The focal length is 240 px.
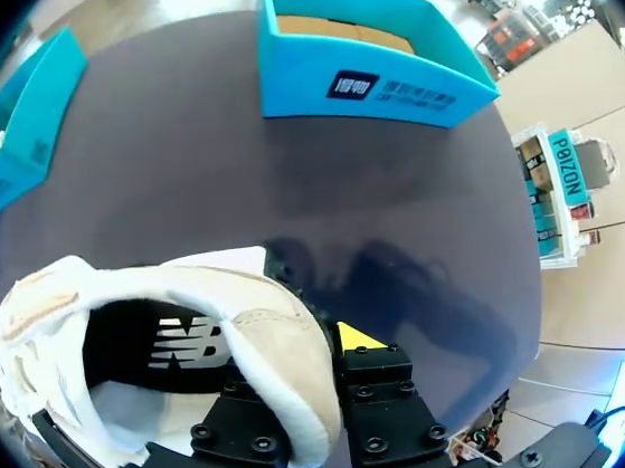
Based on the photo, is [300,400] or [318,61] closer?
[300,400]

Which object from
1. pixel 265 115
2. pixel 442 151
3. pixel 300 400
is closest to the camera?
pixel 300 400

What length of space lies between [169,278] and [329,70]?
0.832ft

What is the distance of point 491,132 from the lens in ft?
1.404

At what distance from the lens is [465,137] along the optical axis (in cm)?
38.9

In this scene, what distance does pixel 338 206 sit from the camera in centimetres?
29.7

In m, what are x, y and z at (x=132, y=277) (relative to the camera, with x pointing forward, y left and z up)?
(0.072, 0.072, -0.017)

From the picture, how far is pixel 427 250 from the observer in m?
0.322

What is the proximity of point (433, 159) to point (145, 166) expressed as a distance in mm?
442

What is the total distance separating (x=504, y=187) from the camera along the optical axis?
406mm

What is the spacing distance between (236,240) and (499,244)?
485 mm

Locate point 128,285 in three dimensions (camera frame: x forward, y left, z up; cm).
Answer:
(7.0, 7.3, -2.0)

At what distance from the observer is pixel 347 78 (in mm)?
232

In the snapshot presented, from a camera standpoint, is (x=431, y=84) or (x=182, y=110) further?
(x=182, y=110)

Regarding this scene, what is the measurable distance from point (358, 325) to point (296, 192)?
7.31 inches

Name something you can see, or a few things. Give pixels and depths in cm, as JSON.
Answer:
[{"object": "teal shoebox", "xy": [372, 86], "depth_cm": 25.0}]

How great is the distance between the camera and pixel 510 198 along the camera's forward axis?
1.337 ft

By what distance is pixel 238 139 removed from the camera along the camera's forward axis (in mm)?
279
